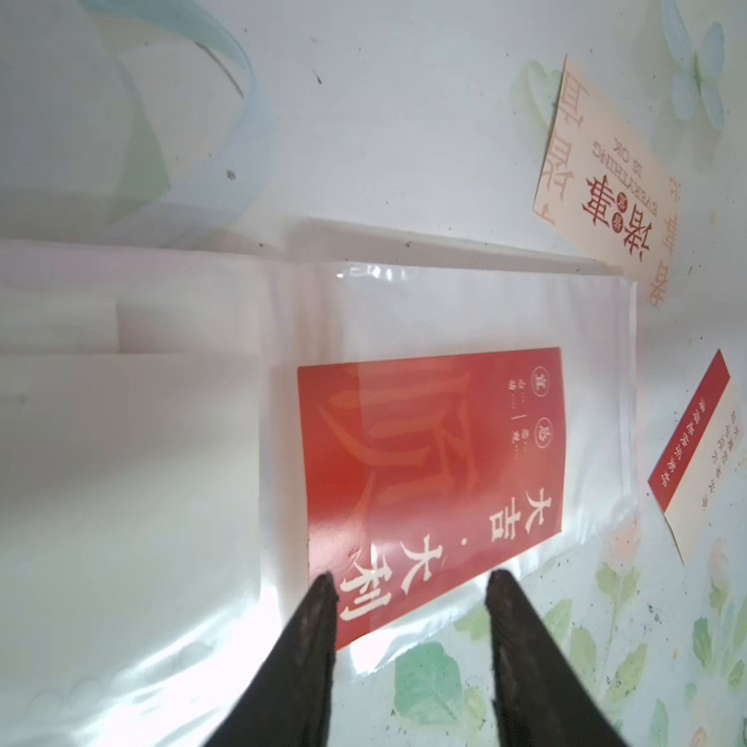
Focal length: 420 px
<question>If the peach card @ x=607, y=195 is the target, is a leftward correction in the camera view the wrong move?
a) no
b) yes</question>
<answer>b</answer>
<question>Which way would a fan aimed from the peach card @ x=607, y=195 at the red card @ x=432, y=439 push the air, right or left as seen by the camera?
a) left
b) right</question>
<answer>a</answer>
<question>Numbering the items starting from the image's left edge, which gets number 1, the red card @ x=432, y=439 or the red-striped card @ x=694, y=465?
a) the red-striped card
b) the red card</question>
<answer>b</answer>
